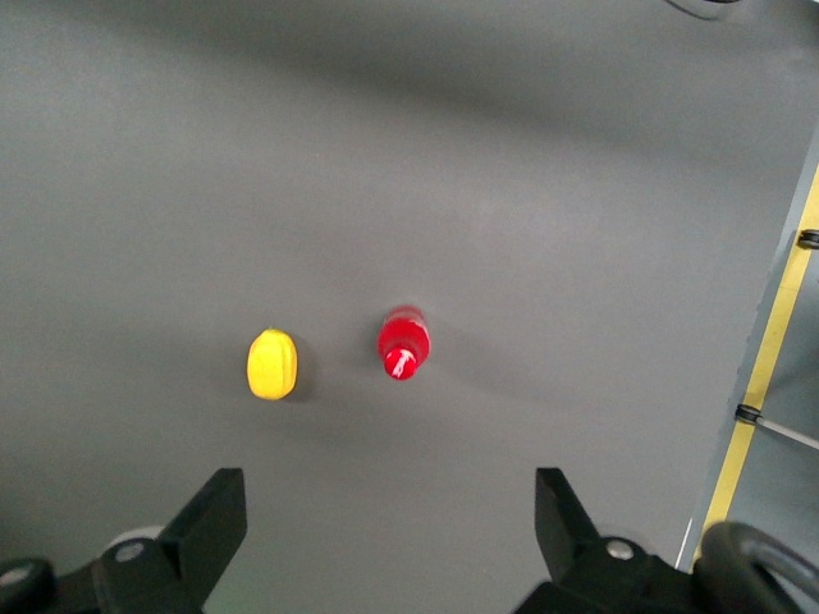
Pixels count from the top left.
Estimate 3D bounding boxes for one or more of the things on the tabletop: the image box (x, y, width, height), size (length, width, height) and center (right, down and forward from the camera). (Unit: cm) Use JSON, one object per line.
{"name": "red bottle", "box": [378, 306, 53, 74], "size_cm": [4.7, 3.7, 18.3], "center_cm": [-0.4, 2.8, 48.3]}
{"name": "yellow plastic object", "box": [247, 329, 50, 71], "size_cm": [7.4, 5.0, 4.1], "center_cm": [-15.2, 6.2, 55.9]}

